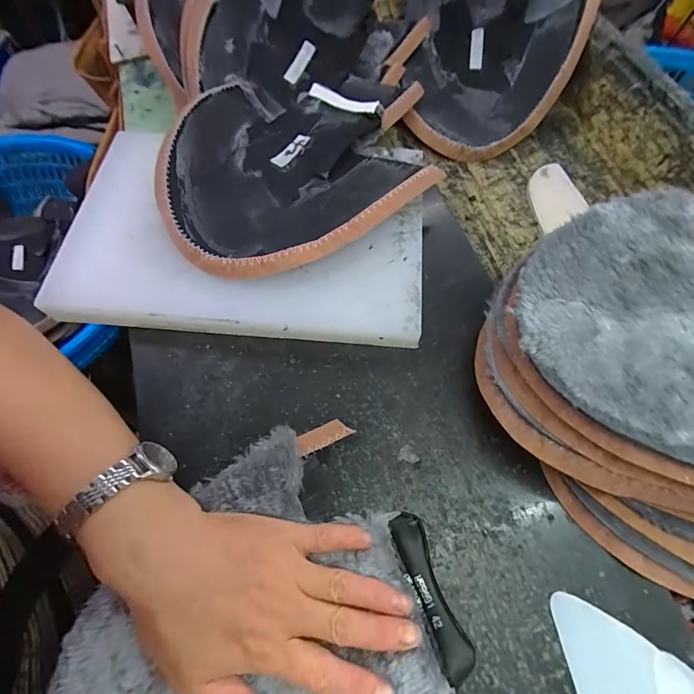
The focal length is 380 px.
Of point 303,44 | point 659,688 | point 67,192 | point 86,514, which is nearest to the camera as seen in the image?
point 86,514

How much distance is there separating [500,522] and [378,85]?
461 millimetres

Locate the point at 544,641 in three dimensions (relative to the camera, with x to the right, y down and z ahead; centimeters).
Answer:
(11.8, 17.6, 22.9)

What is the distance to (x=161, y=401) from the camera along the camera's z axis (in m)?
0.291

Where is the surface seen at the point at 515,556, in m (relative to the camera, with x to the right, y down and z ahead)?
(0.109, 0.136, 0.249)

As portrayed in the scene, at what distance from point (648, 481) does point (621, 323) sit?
0.299 ft

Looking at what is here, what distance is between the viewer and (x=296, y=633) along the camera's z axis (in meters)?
0.209

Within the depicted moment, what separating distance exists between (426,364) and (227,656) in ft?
0.717

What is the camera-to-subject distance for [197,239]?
0.308m

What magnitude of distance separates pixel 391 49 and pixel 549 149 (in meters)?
0.223

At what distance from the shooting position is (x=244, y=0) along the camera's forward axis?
0.404 meters

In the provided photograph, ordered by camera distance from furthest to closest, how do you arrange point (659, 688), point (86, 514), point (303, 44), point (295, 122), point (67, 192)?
1. point (67, 192)
2. point (303, 44)
3. point (295, 122)
4. point (659, 688)
5. point (86, 514)

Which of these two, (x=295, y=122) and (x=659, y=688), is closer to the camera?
(x=659, y=688)

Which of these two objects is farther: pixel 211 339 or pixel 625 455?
pixel 211 339

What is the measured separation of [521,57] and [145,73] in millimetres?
509

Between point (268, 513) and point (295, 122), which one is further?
point (295, 122)

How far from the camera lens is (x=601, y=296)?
0.241 m

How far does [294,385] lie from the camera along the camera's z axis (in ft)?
0.978

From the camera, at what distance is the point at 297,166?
1.127ft

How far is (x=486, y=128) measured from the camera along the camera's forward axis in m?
0.433

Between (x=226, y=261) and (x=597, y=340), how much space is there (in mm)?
260

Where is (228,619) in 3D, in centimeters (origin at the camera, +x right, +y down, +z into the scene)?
(-6.1, 14.0, 19.7)

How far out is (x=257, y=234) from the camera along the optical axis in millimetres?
308
